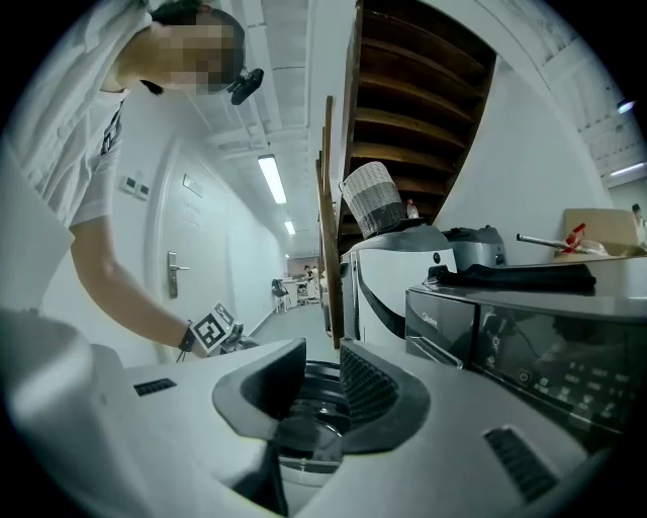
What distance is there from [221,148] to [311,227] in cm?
302.1

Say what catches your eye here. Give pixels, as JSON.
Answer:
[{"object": "door", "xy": [313, 430]}]

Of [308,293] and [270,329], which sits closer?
[270,329]

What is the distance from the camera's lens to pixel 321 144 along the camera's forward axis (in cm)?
149.7

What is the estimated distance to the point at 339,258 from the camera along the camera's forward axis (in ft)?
5.917

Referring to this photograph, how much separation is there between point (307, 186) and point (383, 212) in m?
2.239

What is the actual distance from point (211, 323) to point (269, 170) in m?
1.981

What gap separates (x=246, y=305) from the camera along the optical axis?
2.035 m

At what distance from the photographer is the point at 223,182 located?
62.95 inches

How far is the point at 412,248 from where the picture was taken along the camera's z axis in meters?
0.623

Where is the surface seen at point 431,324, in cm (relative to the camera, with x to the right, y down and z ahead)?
(20.8, 11.8, 24.8)

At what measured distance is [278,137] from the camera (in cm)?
147.5

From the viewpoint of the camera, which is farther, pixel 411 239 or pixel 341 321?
pixel 341 321

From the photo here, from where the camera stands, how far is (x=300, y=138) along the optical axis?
1.545 metres

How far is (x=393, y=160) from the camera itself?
106.5cm

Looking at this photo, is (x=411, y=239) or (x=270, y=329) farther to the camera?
(x=270, y=329)

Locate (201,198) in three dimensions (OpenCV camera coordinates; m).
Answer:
(-1.189, -0.630, 1.196)

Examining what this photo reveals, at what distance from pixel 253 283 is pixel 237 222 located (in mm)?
1032
